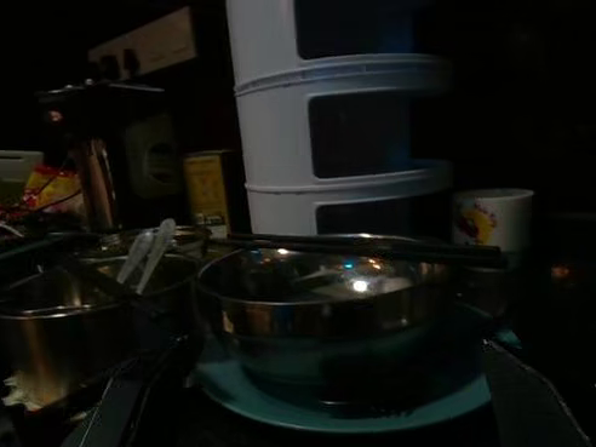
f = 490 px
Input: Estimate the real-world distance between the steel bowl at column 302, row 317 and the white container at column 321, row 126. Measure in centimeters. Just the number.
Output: 28.2
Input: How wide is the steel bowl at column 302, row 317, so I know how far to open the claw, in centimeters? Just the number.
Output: 14.1
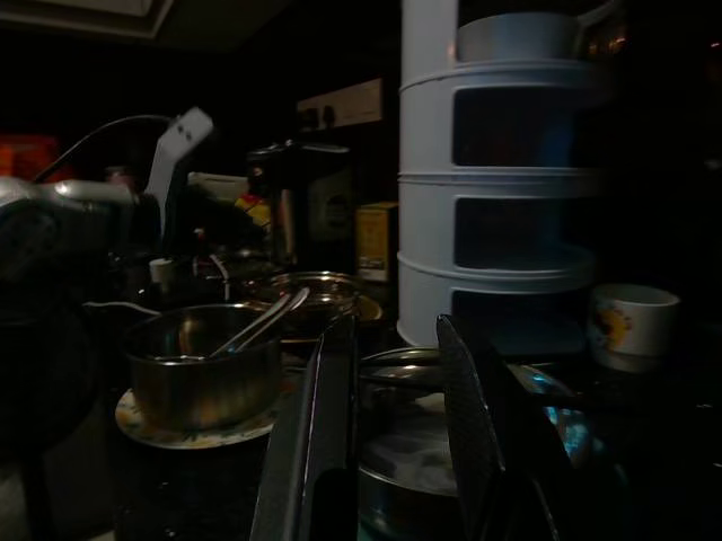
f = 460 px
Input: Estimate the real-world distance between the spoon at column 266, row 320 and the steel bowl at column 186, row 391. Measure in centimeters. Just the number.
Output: 10.2
